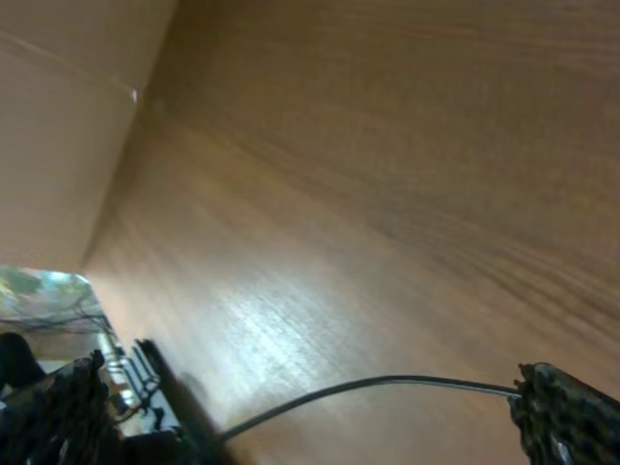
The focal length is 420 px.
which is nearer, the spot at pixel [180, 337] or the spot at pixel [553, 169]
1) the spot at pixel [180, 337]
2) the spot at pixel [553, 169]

2)

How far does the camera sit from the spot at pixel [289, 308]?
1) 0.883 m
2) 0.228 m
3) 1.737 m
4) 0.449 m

4)

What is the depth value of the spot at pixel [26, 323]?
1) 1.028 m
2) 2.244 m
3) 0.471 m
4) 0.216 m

2)

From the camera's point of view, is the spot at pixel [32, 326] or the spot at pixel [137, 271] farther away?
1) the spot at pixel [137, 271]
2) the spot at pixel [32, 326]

2)

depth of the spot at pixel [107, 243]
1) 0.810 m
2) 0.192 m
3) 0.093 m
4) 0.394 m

1)

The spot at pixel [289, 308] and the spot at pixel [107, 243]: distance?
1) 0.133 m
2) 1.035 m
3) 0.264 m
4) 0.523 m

4)

